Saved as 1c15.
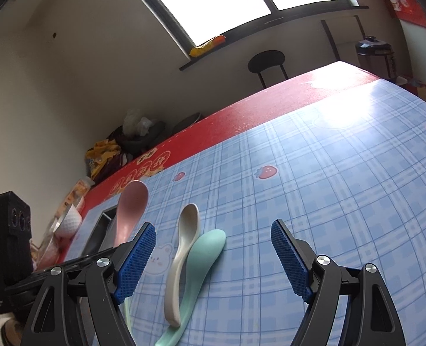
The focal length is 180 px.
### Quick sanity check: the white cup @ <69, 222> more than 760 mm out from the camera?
No.

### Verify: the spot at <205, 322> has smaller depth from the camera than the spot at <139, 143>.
Yes.

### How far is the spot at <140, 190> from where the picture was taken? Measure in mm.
214 mm.

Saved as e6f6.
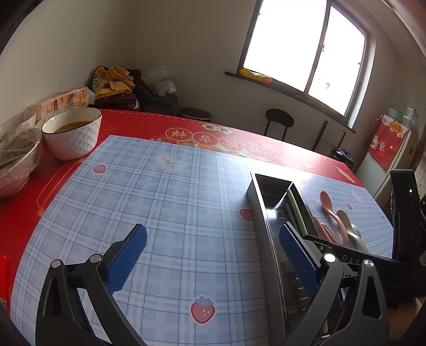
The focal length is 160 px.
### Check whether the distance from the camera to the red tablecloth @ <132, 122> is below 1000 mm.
Yes.

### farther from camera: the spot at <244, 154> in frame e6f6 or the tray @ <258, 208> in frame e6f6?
The spot at <244, 154> in frame e6f6.

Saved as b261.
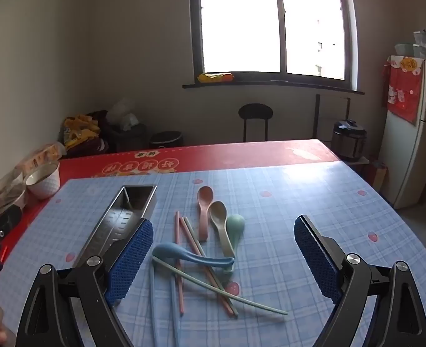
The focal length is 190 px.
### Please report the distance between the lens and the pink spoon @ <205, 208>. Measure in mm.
393 mm.

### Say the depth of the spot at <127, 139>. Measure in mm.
1162 mm.

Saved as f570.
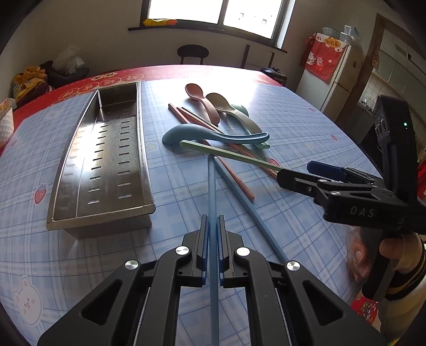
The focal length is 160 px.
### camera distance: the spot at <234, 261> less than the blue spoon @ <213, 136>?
Yes.

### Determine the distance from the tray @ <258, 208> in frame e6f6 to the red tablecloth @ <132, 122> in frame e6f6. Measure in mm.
416 mm.

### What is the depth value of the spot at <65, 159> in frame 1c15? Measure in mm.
881 mm.

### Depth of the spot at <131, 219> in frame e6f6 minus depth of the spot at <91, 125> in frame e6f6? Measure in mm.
-42 mm.

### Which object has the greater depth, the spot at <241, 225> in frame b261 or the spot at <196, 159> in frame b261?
The spot at <196, 159> in frame b261.

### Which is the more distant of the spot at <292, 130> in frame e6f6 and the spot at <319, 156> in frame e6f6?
The spot at <292, 130> in frame e6f6.

